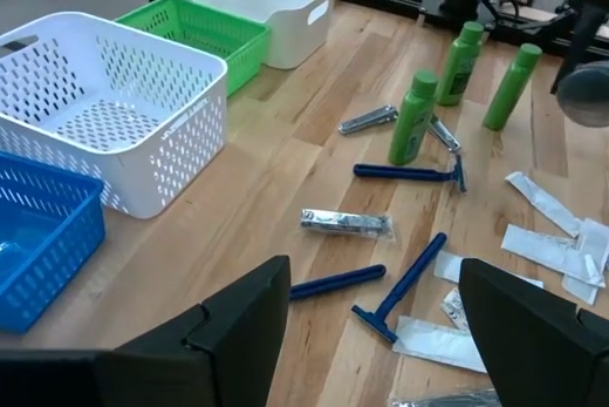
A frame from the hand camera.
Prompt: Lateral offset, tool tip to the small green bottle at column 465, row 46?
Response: right by 0.130 m

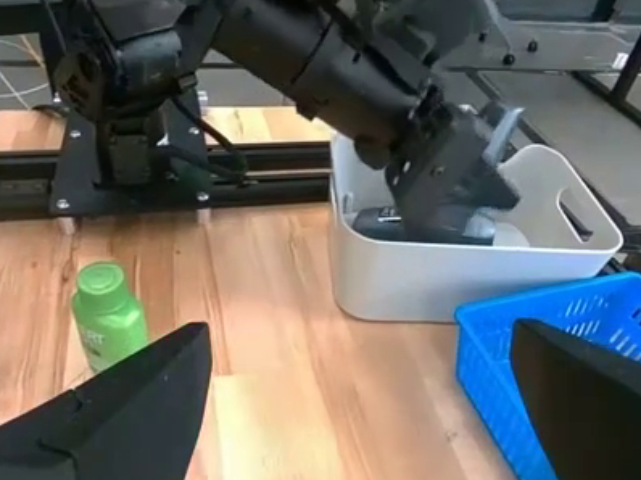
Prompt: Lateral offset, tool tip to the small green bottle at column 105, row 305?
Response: left by 0.115 m

